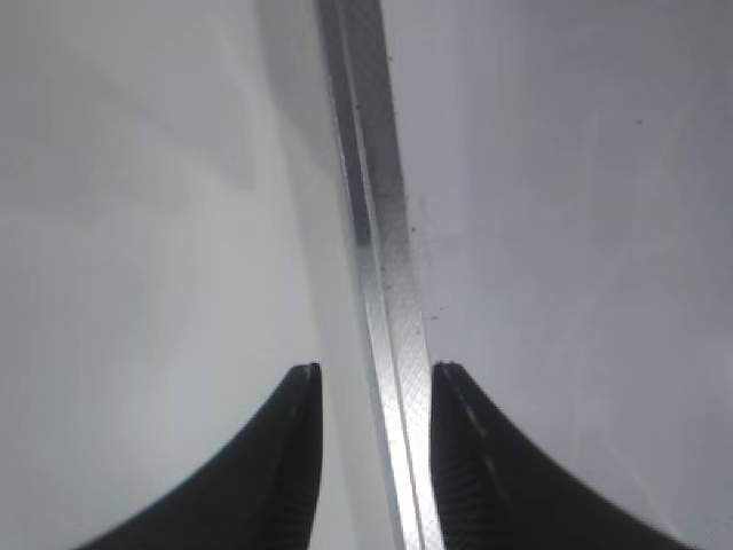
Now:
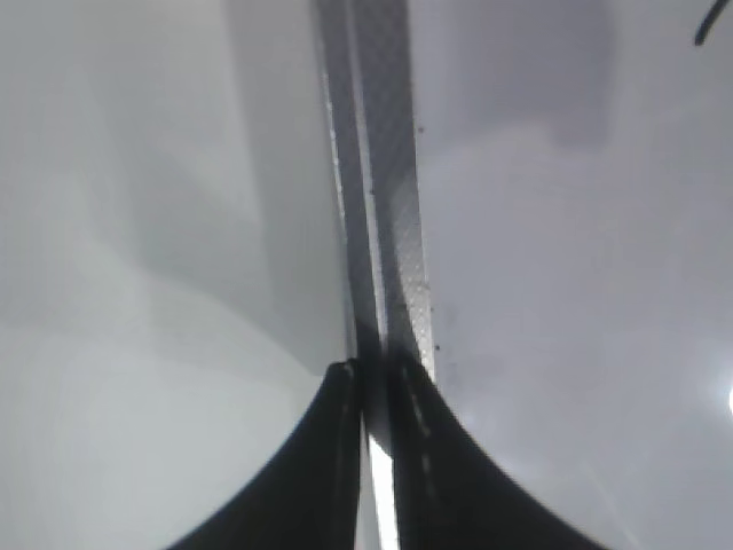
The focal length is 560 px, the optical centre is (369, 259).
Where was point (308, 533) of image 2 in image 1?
on the gripper
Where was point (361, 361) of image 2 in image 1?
on the gripper
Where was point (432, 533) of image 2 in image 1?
on the gripper
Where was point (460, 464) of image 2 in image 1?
on the gripper
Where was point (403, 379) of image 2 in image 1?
on the gripper
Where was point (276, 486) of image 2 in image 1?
on the gripper
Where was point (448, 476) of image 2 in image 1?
on the gripper
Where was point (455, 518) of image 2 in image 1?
on the gripper
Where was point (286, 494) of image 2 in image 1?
on the gripper
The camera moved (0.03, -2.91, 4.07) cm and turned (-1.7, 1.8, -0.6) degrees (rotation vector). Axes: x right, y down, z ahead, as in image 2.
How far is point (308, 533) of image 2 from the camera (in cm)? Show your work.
Match in image 1: it moves with the camera, so can't triangulate
Depth ≈ 6.5 cm
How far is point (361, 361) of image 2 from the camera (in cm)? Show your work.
Match in image 1: it moves with the camera, so can't triangulate
Depth ≈ 12.2 cm
